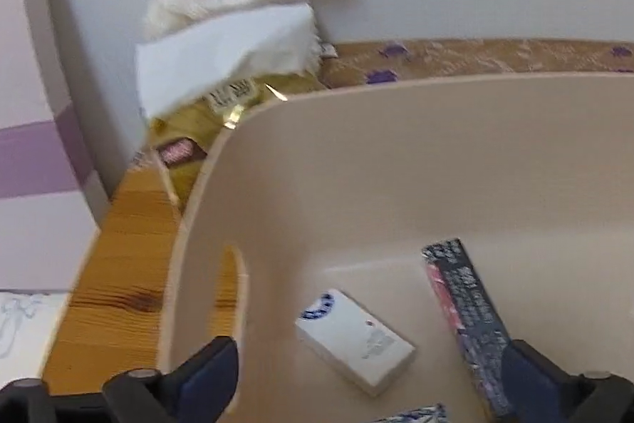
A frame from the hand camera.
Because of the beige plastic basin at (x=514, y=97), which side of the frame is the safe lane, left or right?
left

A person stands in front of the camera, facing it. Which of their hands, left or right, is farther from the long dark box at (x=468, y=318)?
right

